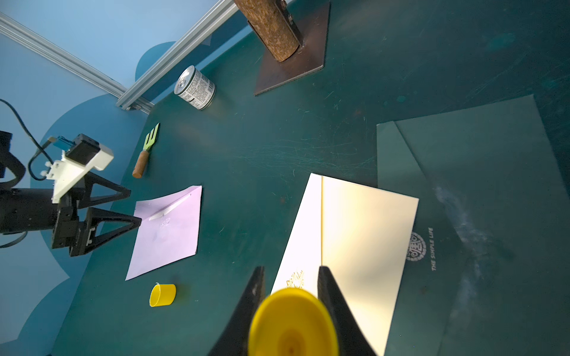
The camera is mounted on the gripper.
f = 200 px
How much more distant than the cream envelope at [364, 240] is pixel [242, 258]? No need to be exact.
About 3 inches.
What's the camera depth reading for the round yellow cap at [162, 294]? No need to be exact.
About 12 inches.
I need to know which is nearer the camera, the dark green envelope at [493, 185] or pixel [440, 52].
The dark green envelope at [493, 185].
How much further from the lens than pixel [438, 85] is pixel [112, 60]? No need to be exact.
About 17 inches.
